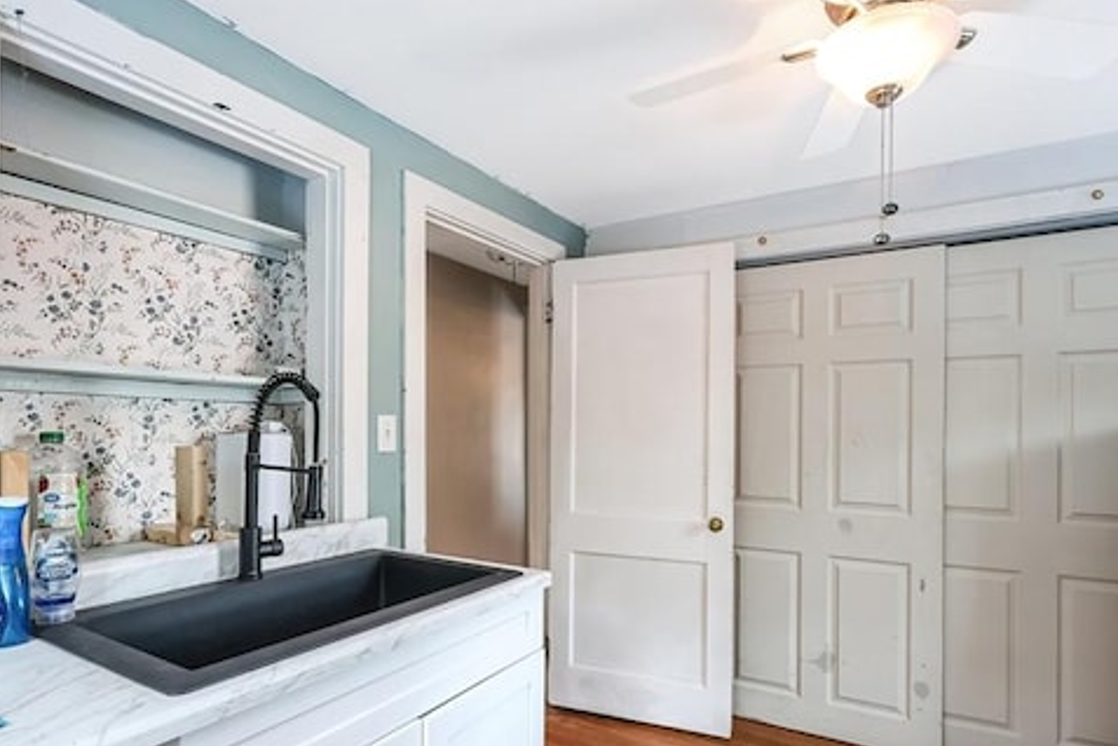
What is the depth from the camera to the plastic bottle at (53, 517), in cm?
119.0
